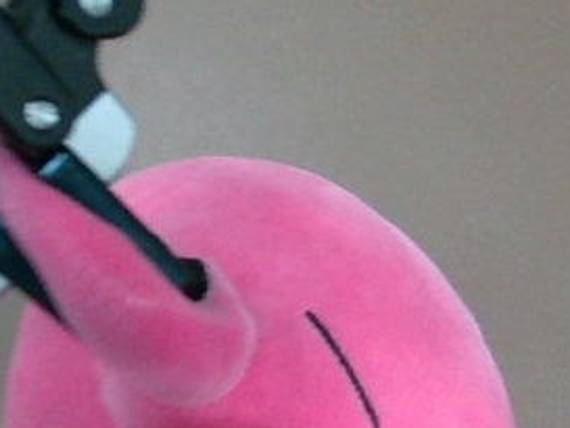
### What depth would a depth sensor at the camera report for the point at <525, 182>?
60.6 centimetres

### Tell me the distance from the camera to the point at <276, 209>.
20.9 centimetres

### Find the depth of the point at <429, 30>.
66.3 centimetres

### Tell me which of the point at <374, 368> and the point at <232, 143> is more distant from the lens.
the point at <232, 143>

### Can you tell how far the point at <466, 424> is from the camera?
20.4 centimetres

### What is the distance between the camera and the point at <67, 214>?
15.2 centimetres

